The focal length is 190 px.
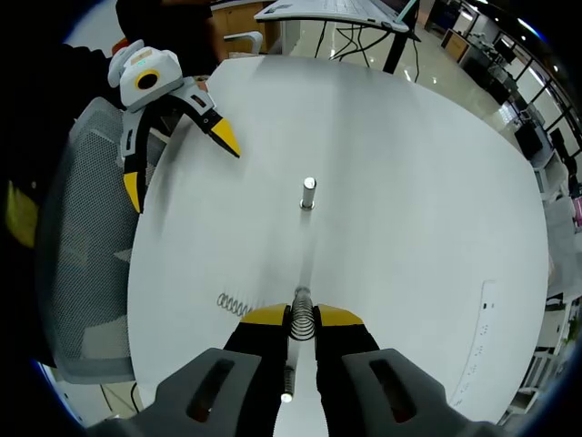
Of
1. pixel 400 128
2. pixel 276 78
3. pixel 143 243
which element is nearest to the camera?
pixel 143 243

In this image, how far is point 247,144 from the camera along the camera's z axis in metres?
0.250

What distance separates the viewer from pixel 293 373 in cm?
16.9

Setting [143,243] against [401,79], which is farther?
[401,79]

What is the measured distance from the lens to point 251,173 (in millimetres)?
238

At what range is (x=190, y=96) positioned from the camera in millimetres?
165

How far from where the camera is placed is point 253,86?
11.27 inches

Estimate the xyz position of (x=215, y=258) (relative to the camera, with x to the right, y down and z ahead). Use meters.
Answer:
(-0.097, 0.041, 0.210)

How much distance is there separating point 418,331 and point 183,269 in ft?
1.033

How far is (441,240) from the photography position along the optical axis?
0.219m

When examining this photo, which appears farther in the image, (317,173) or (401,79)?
(401,79)

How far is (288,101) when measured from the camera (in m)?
0.274

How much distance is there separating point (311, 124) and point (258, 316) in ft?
0.861

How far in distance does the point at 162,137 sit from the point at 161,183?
0.093 m

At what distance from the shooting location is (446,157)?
0.257m

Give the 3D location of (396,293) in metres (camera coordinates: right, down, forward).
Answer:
(0.120, 0.086, 0.202)

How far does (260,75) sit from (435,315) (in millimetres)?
508
